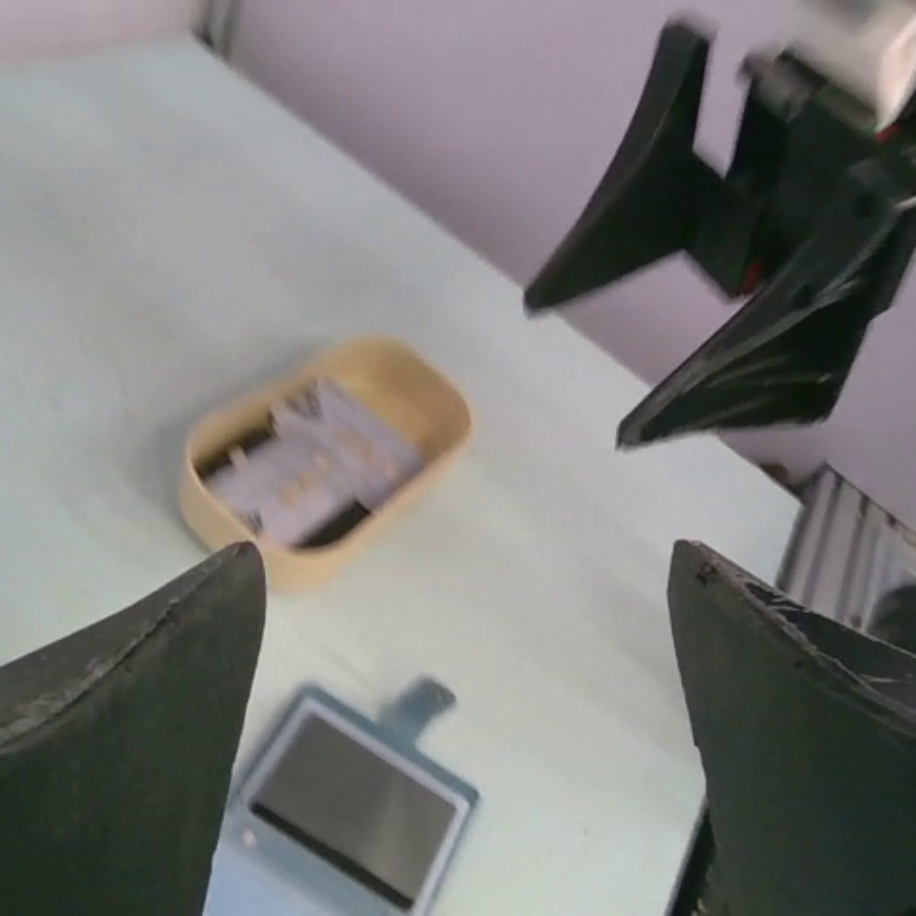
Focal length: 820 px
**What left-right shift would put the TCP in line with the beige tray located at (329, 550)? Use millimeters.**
left by 72 millimeters

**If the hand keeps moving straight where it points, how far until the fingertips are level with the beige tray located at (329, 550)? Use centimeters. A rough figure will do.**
roughly 15 centimeters

